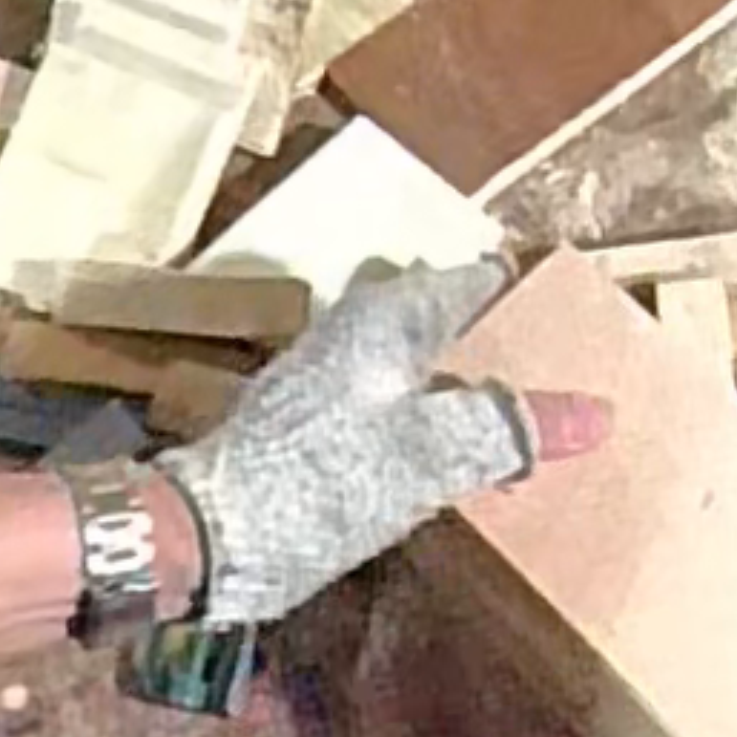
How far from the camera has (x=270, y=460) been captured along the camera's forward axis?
508 mm

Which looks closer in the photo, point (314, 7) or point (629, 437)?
point (629, 437)

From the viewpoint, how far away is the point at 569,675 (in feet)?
1.983

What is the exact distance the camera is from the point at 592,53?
27.13 inches

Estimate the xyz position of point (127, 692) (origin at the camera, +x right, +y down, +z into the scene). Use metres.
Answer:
(-0.085, 0.115, 0.622)

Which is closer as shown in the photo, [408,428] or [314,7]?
[408,428]

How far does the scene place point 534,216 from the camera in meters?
0.681

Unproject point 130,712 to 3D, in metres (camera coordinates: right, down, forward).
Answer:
(-0.084, 0.122, 0.622)

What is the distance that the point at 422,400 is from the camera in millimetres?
519

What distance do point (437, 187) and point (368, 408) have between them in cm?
17.9

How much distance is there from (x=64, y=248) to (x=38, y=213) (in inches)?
0.74

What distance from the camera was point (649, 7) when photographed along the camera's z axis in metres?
0.695

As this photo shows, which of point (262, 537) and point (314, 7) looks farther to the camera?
point (314, 7)

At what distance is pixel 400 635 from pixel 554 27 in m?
0.259

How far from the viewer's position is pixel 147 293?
2.162 ft

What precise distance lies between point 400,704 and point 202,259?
18.4cm

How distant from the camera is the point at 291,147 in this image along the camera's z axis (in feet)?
2.294

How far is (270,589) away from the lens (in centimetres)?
51.4

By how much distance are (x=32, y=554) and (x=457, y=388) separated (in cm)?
13.7

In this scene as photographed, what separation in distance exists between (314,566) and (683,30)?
0.309 m

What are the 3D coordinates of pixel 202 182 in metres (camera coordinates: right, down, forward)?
(-0.066, -0.074, 0.665)
